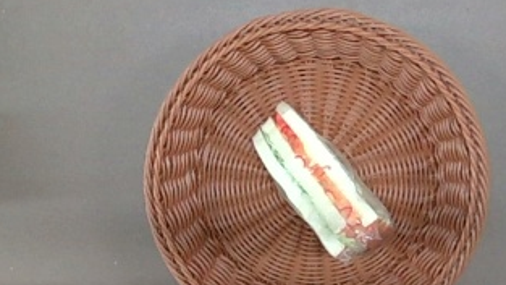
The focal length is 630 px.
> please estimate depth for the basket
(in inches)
22.8
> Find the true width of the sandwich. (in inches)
2.1
